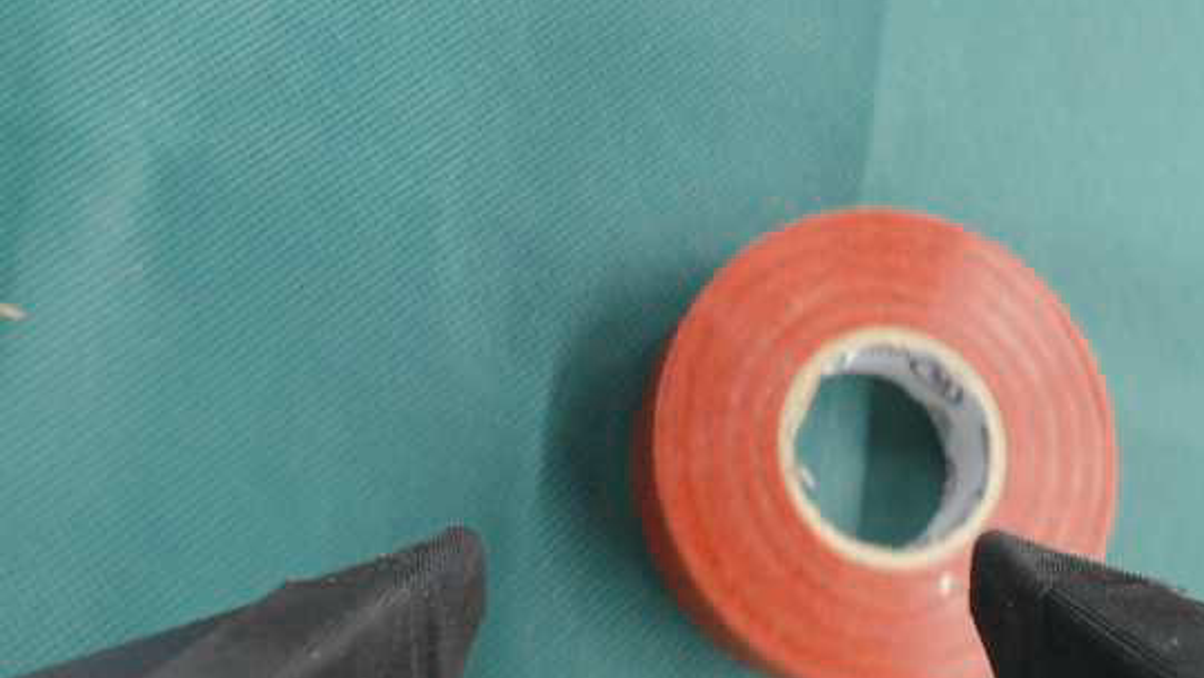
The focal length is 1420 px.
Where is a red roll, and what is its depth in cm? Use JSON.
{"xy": [908, 299], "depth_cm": 21.2}
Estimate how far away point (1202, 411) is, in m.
0.246
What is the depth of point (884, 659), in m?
0.205
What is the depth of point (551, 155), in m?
0.225
